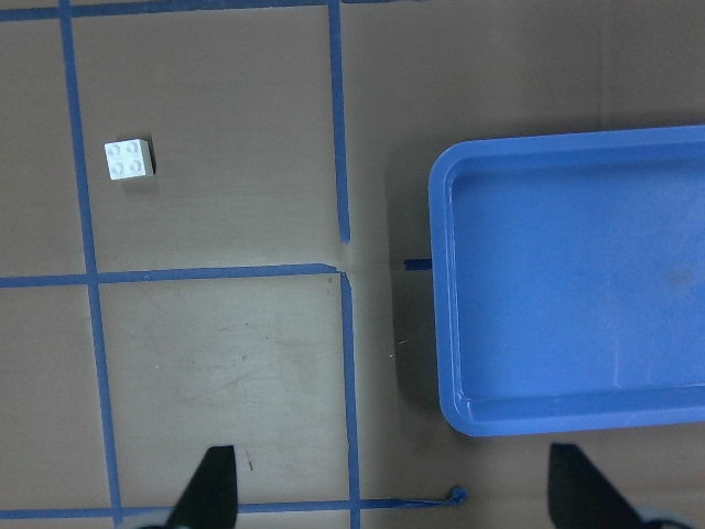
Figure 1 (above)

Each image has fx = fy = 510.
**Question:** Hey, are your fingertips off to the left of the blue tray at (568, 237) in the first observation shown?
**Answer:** yep

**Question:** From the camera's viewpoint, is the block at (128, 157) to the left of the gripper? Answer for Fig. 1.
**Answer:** yep

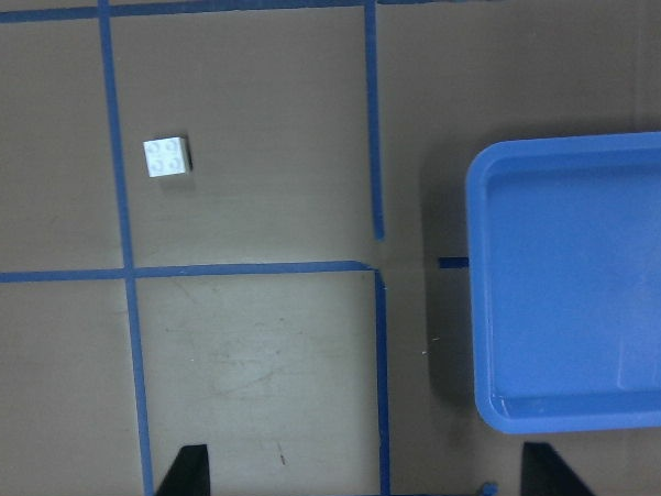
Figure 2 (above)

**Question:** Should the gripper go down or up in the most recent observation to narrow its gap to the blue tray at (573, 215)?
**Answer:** up

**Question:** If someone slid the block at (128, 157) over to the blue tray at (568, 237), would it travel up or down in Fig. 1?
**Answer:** down

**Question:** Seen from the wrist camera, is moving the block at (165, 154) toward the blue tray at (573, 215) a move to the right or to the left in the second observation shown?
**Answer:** right

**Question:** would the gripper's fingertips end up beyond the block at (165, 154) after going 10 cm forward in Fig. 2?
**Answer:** nope

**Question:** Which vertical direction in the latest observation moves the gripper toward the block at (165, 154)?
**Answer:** up

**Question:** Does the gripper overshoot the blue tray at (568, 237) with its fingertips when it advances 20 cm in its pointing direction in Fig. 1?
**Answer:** nope

